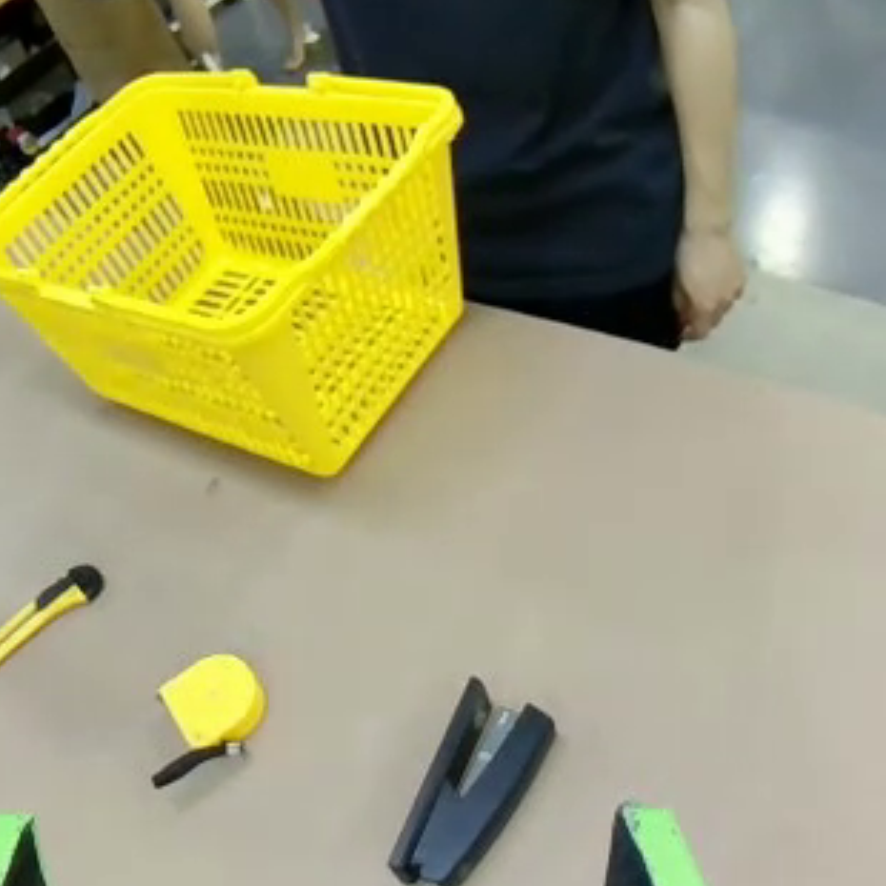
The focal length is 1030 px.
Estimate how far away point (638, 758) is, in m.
0.543
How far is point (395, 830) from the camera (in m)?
0.568
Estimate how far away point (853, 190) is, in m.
2.071
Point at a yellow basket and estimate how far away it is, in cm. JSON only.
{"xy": [235, 252], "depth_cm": 94.1}
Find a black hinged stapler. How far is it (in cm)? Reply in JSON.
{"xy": [490, 758], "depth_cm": 55.9}
